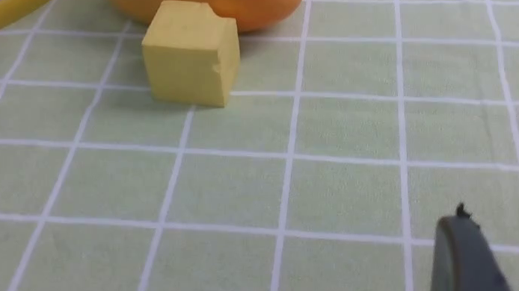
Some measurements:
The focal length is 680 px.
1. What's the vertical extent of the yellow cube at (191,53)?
It stands 33 millimeters high.
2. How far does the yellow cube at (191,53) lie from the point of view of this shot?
Somewhere near 292 millimeters.
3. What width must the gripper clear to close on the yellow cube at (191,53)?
Looks like 46 millimeters.
